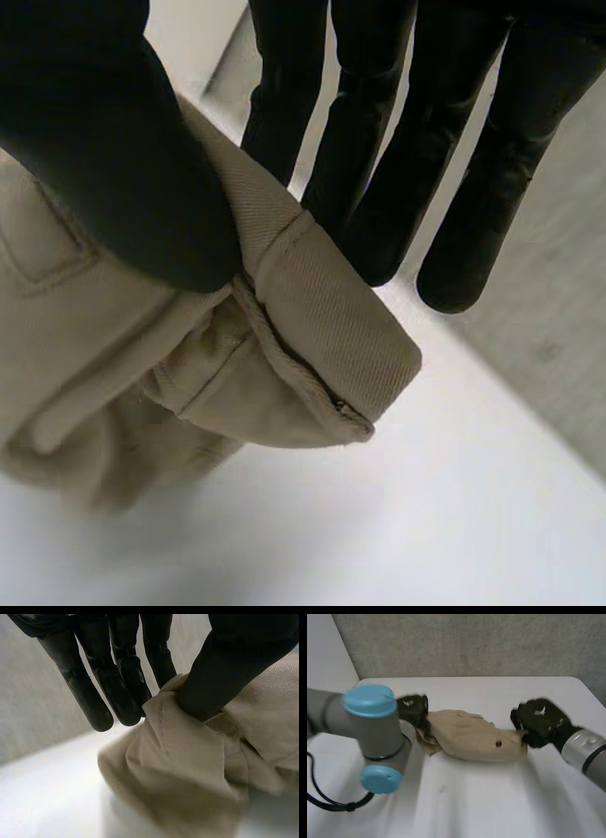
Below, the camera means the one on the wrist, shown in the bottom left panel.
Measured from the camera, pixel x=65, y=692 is 0.588 m away.
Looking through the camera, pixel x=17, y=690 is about 0.551 m away.
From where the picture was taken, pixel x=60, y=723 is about 0.610 m away.
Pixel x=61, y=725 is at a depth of 0.612 m.
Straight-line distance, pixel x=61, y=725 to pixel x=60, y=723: 0.006 m.
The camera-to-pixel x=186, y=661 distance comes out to 0.667 m.
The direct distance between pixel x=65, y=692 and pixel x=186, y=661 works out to 0.431 m.
